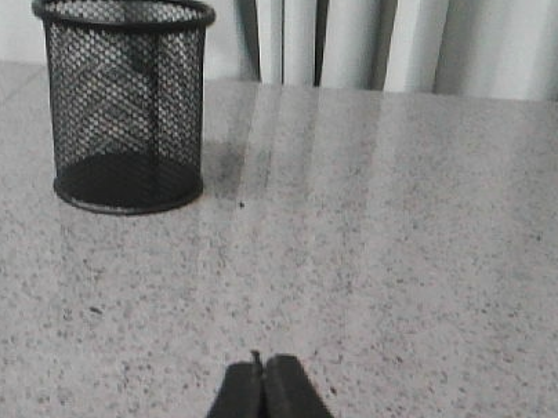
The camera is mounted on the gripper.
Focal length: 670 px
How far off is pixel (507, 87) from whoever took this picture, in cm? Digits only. 62.7
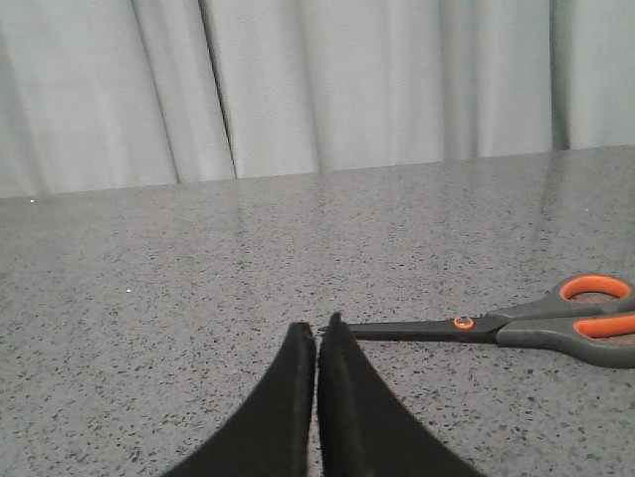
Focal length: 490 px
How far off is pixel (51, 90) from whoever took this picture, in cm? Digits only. 56.4
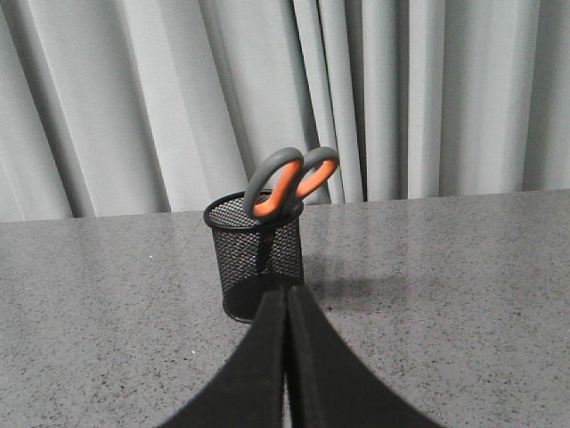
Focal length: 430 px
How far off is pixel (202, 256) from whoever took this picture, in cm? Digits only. 51.5
